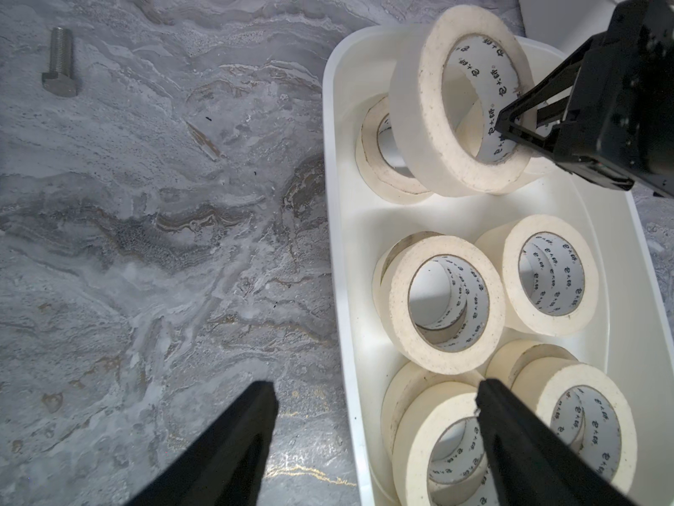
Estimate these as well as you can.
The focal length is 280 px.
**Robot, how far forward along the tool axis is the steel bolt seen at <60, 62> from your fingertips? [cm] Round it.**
~25 cm.

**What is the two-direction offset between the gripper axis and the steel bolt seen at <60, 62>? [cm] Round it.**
30 cm to the left and 11 cm up.

